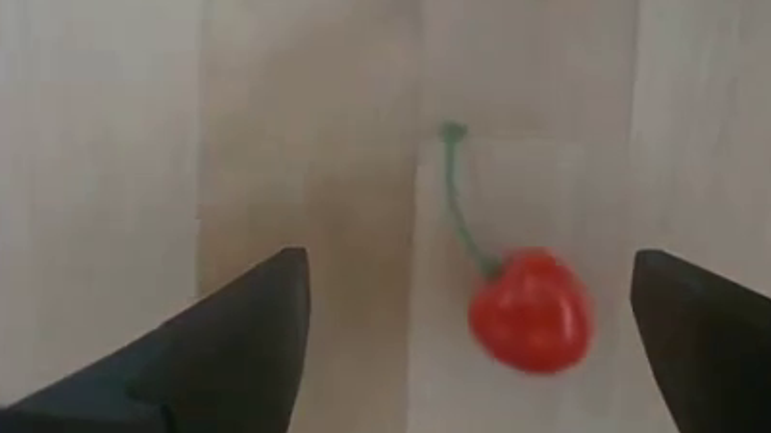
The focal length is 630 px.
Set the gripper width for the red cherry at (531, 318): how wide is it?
About 25 mm.
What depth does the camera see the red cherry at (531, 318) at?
That's 126 mm.
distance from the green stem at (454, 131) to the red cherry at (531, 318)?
It comes to 44 mm.
